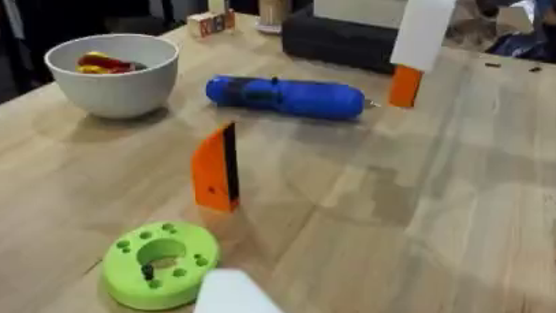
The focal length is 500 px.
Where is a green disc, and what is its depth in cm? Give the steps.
Location: (175, 246)
Endpoints: (103, 265), (215, 265)
Size in pixels = 215 - 103 = 112 px
Real size ≈ 8.5 cm
Depth = focal length * real size / size in pixels = 500 * 8.5 / 112 = 37.9 cm
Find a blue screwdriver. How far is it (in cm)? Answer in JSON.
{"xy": [302, 99], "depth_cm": 62.9}
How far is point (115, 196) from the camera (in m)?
0.489
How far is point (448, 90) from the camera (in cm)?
76.0
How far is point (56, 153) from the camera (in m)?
0.549
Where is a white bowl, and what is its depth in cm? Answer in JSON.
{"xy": [114, 94], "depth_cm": 56.4}
